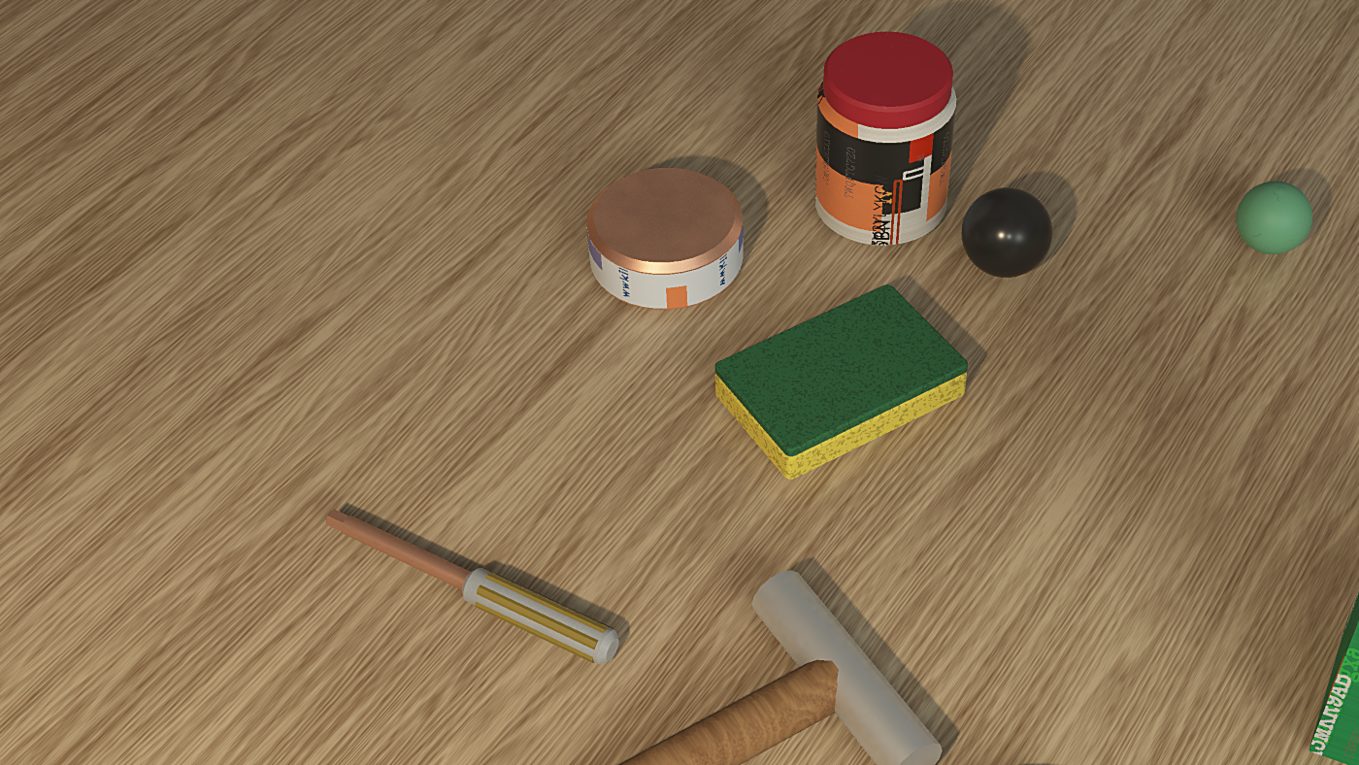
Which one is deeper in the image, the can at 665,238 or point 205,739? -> the can at 665,238
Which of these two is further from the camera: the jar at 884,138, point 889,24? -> point 889,24
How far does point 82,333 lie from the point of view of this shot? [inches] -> 40.7 in
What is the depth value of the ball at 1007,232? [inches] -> 39.5 in
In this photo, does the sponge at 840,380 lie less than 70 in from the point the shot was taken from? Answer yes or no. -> yes
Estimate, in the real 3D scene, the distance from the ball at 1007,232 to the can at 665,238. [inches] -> 7.1 in
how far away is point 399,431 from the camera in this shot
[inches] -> 38.5 in
